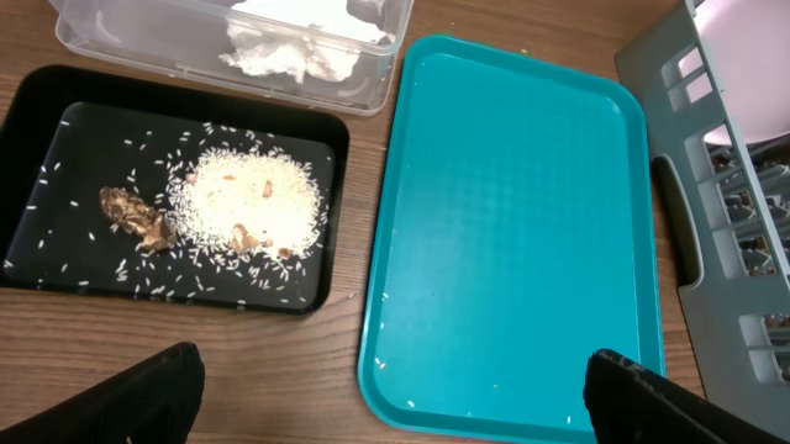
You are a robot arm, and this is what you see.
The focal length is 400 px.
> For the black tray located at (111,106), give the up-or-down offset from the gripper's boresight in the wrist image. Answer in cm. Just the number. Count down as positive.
-0.8
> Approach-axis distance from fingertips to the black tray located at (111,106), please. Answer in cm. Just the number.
30.4
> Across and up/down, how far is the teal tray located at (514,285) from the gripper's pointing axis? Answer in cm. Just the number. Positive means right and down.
11.8, 16.0
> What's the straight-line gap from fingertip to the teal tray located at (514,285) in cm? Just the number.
32.9
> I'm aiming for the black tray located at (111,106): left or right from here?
left
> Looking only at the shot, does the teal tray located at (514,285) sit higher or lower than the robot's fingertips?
higher
